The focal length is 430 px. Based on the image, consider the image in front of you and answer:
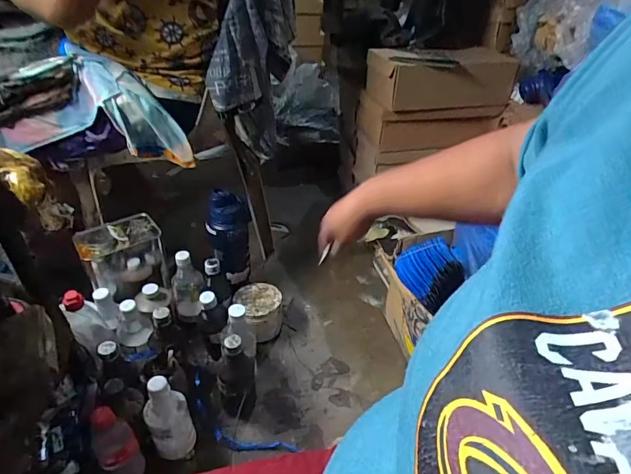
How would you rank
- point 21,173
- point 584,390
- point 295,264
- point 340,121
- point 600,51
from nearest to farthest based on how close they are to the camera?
point 584,390
point 600,51
point 21,173
point 295,264
point 340,121

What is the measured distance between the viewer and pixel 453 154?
44.4 cm

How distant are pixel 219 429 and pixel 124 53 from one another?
2.316 feet

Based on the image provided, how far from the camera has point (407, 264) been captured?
83.9 centimetres

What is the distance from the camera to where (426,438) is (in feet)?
0.537

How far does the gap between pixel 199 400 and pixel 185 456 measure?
10.6 centimetres

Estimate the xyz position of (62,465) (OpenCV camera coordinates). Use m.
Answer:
(-0.397, 0.359, 0.675)

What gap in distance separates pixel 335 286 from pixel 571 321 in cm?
95.4

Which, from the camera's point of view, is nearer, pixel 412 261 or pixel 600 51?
pixel 600 51

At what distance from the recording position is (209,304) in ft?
2.680

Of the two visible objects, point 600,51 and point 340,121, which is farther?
point 340,121

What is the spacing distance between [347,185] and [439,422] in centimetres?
137.8

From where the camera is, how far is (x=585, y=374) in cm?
14.2

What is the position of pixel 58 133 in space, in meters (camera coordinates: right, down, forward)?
(-0.458, -0.184, 0.765)

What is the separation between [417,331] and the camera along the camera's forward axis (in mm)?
824

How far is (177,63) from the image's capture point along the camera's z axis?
790mm

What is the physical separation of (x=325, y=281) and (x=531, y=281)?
95.3cm

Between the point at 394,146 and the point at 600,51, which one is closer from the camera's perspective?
the point at 600,51

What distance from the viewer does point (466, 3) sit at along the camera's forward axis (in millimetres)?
1025

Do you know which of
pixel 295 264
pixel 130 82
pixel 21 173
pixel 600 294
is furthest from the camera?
pixel 295 264

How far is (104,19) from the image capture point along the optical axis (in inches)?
28.93

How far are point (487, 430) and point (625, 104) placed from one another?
0.151 m

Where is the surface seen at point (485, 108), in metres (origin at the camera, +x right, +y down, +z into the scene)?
(0.411, -0.312, 1.040)
